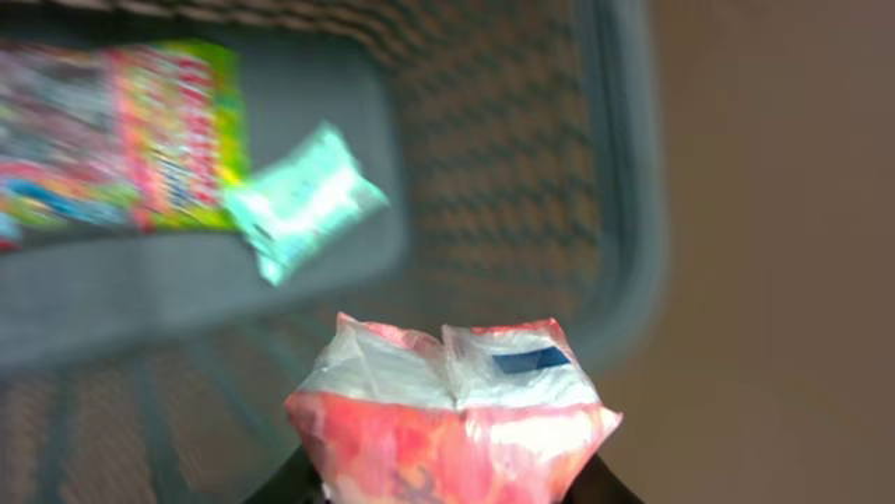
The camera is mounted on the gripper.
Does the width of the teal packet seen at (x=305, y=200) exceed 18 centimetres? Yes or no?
No.
